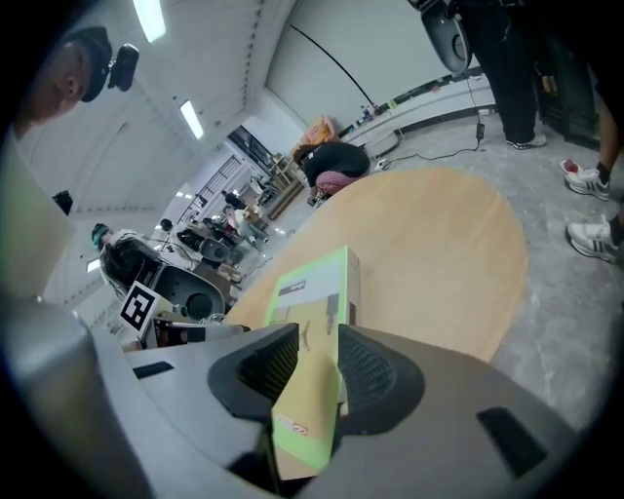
The camera sees pixel [362, 314] at a depth of 16.2 cm.
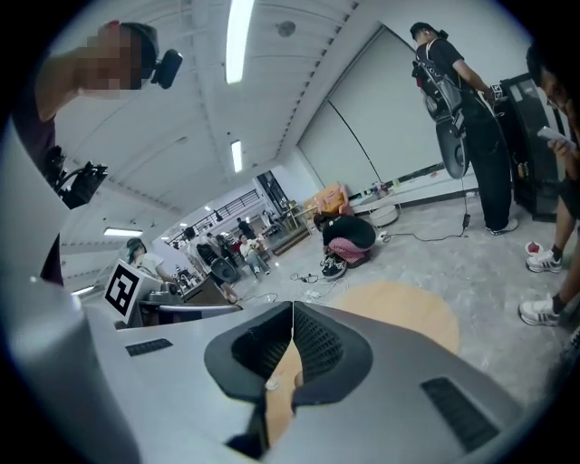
The camera sees pixel [290, 140] at a depth of 360.0 cm.
